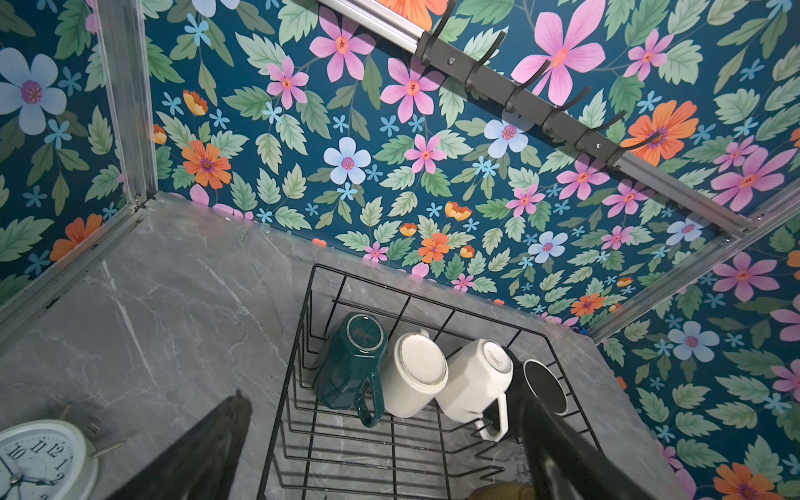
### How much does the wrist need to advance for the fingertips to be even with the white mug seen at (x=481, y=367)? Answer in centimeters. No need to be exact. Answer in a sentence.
Along the tool axis, the white mug seen at (x=481, y=367) sits beyond the tool tip by 21 centimeters.

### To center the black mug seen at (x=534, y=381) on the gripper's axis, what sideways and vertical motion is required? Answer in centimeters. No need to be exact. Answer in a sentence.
Aligning the claw with the black mug seen at (x=534, y=381) in the end effector's frame takes 23 centimeters to the right and 26 centimeters down.

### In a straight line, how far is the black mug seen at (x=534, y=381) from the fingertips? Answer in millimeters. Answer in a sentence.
The straight-line distance between the gripper tips and the black mug seen at (x=534, y=381) is 417 millimeters.

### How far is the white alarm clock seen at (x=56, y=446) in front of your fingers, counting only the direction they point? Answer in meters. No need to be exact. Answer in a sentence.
The fingertips would draw even with the white alarm clock seen at (x=56, y=446) after a forward move of 0.09 meters.

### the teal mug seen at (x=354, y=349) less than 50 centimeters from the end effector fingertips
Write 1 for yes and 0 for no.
1

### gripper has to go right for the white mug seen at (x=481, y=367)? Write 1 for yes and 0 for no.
1

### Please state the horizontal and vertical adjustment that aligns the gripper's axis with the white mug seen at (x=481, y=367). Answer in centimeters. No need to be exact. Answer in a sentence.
The in-plane displacement from the gripper axis to the white mug seen at (x=481, y=367) amounts to 14 centimeters to the right and 21 centimeters down.

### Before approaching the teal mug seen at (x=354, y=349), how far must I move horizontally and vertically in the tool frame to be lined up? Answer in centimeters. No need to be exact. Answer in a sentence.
Aligning the claw with the teal mug seen at (x=354, y=349) in the end effector's frame takes 3 centimeters to the left and 15 centimeters down.

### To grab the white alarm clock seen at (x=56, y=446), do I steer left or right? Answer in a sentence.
To line up with the white alarm clock seen at (x=56, y=446), the gripper must shift left.

